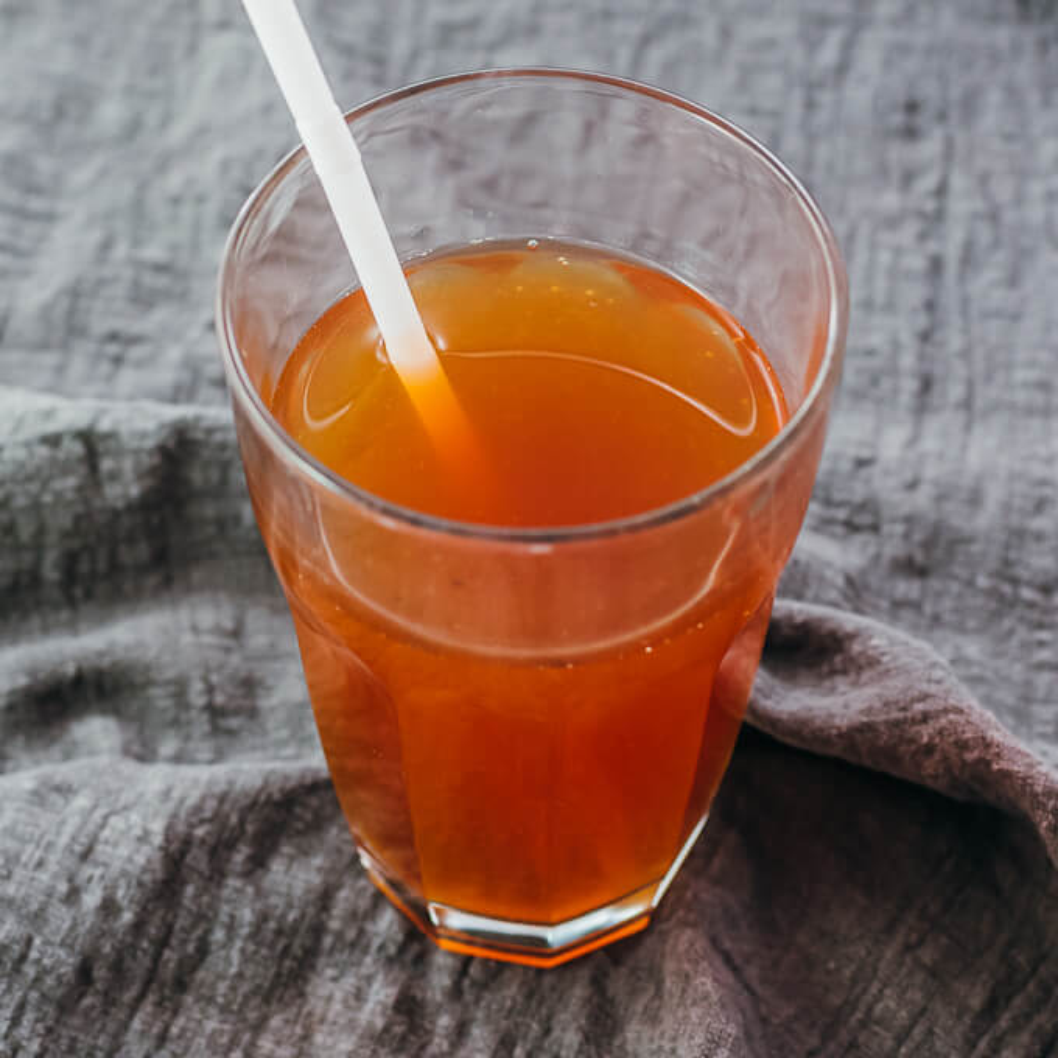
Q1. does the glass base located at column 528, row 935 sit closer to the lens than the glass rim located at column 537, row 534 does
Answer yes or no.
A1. No.

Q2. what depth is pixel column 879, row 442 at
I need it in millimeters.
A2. Maybe 491 mm.

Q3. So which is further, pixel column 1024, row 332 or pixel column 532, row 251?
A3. Pixel column 1024, row 332 is deeper.

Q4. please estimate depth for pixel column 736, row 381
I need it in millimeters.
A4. I'd say 386 mm.

